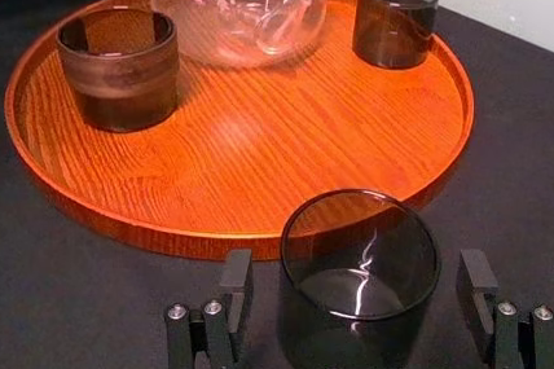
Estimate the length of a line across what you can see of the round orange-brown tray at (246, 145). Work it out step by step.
Actual size ≈ 30.0 cm
Edge pixels: (20, 157), (470, 85)
Size in the image = √((470 - 20)² + (157 - 85)²) = 456 px
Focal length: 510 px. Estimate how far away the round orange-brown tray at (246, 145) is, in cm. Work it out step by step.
Depth = focal length × actual size / size in the image = 510 × 30.0 / 456 = 33.6 cm
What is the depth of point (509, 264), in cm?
27.6
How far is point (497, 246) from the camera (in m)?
0.286
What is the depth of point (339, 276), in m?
0.249
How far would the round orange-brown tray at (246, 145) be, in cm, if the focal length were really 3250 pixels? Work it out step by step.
Depth = focal length × actual size / size in the image = 3250 × 30.0 / 456 = 213.8 cm
